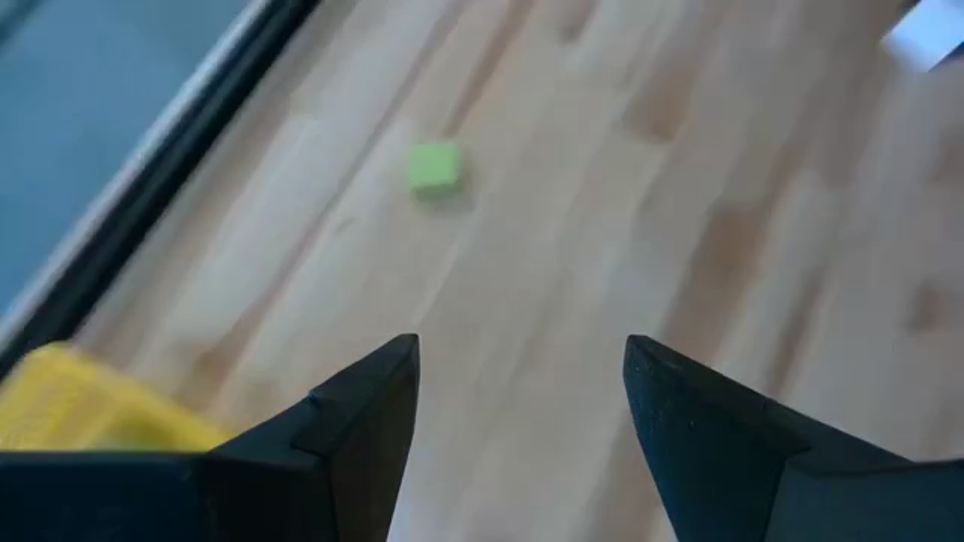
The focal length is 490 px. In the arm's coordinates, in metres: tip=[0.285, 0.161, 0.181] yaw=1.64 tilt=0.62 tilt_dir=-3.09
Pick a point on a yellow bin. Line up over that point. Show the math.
Yellow bin: pixel (76, 405)
Going straight down, the gripper lands at: (499, 394)
Offset right in the picture: about -0.238 m
Offset up in the picture: about -0.008 m
Picture right, in the arm's axes = (cos(yaw), sin(yaw)) = (cos(1.64), sin(1.64)) = (-0.069, 0.998)
Picture up, in the arm's axes = (-sin(yaw), cos(yaw)) = (-0.998, -0.069)
Move = offset right * picture right + offset up * picture up = -0.238 * (-0.069, 0.998) + (-0.008) * (-0.998, -0.069) = (0.024, -0.237) m
New position = tip + move = (0.285, 0.161) + (0.024, -0.237) = (0.309, -0.076) m
Length of the move = sqrt(0.024^2 + (-0.237)^2) = 0.238 m
Lined up before the move (within 0.02 m)? 0.238 >= 0.02, so no
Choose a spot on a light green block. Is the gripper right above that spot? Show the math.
Light green block: pixel (437, 167)
Going straight down, the gripper lands at: (499, 394)
Offset right in the picture: about -0.040 m
Offset up in the picture: about 0.144 m
Picture right, in the arm's axes = (cos(yaw), sin(yaw)) = (cos(1.64), sin(1.64)) = (-0.069, 0.998)
Picture up, in the arm's axes = (-sin(yaw), cos(yaw)) = (-0.998, -0.069)
Move = offset right * picture right + offset up * picture up = -0.040 * (-0.069, 0.998) + 0.144 * (-0.998, -0.069) = (-0.141, -0.050) m
New position = tip + move = (0.285, 0.161) + (-0.141, -0.050) = (0.144, 0.111) m
Length of the move = sqrt((-0.141)^2 + (-0.050)^2) = 0.150 m
Lined up (within 0.02 m)? 0.150 >= 0.02, so no
